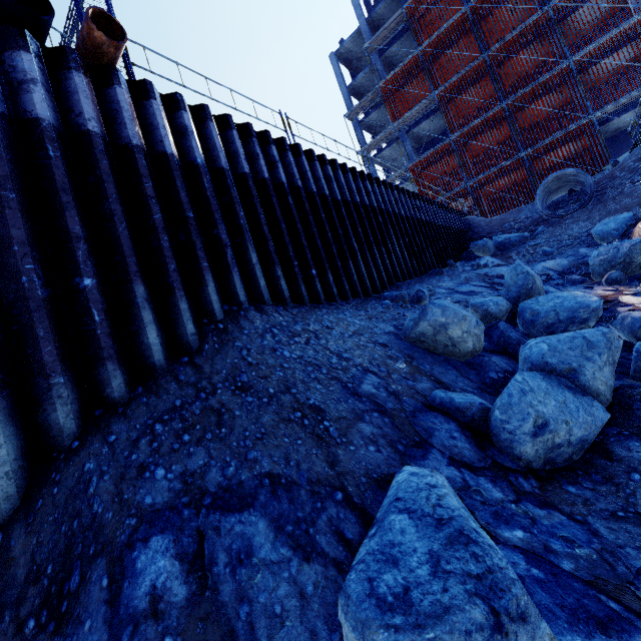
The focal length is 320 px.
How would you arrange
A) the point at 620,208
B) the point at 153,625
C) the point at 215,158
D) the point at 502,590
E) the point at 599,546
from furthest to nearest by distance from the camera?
the point at 620,208 → the point at 215,158 → the point at 599,546 → the point at 153,625 → the point at 502,590

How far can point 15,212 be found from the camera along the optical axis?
10.8 feet

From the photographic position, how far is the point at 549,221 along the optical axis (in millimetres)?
15336

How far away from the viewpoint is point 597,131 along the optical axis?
22047mm

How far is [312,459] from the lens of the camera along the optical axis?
10.2 ft

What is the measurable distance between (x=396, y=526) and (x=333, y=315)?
13.9 feet

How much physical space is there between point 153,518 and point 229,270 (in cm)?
349

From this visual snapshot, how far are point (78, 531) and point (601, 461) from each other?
4.90m

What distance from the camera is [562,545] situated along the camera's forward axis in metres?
2.46

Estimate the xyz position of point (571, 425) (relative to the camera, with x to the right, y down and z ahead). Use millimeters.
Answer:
(2608, 1088, 3332)

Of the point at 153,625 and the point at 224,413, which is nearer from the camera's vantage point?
the point at 153,625

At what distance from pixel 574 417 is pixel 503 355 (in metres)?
2.32

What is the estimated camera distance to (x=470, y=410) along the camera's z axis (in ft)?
12.4

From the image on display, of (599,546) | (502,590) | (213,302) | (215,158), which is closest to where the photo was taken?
(502,590)

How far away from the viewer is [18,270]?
126 inches

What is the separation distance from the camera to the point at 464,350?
15.8 feet

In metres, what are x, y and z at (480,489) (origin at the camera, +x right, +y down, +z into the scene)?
(1.49, 1.58, 2.99)

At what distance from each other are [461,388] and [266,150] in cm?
600

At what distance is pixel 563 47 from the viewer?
2250 centimetres

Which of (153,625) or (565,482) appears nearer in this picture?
(153,625)

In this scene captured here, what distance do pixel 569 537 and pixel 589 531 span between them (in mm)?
233

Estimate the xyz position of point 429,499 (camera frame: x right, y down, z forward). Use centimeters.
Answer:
(70, 115, 207)

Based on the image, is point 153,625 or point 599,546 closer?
point 153,625
